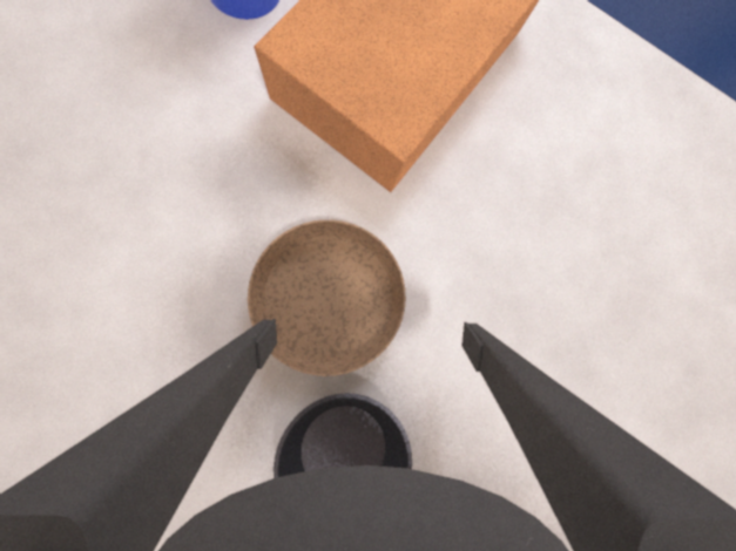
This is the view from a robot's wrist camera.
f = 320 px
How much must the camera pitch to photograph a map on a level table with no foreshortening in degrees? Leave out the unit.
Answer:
10
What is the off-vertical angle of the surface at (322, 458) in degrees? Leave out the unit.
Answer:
90
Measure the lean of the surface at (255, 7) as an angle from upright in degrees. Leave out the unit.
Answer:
0
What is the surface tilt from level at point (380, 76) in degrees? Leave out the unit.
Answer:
0
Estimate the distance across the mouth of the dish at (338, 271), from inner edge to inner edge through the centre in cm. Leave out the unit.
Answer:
9.5
